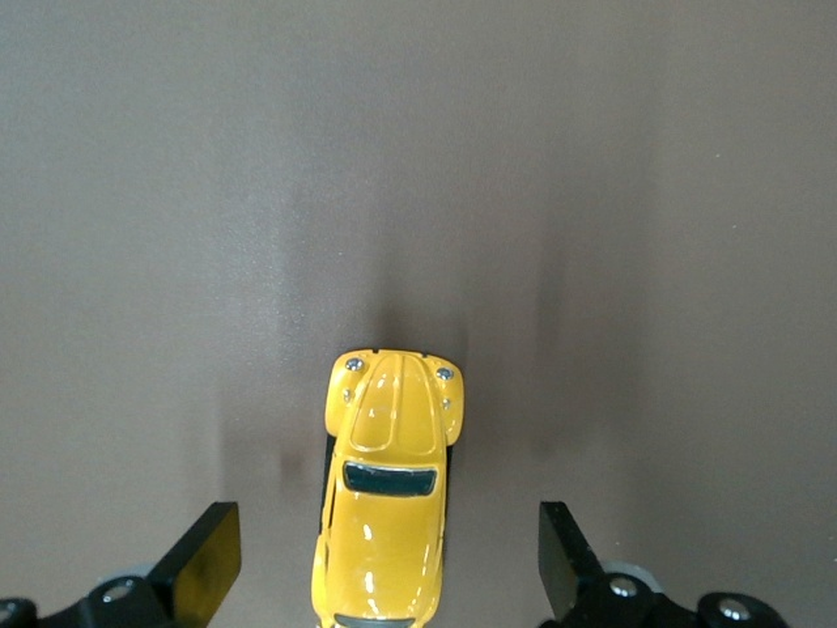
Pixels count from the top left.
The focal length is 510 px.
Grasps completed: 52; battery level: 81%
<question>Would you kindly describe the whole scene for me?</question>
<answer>A shiny yellow toy car with a dark windscreen sits on a plain grey surface, seen from above. Two black gripper fingers reach in from the lower corners, one on either side of the car. The rest of the surface is empty apart from soft shadows and reflections.</answer>
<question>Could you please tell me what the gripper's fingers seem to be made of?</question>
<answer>Black plastic or metal, with metal screws.</answer>
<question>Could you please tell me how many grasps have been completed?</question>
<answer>52 grasps.</answer>
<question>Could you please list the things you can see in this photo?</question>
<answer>A yellow toy car and two black gripper fingers.</answer>
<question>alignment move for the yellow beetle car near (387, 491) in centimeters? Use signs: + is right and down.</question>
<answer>(0.0, -1.1)</answer>
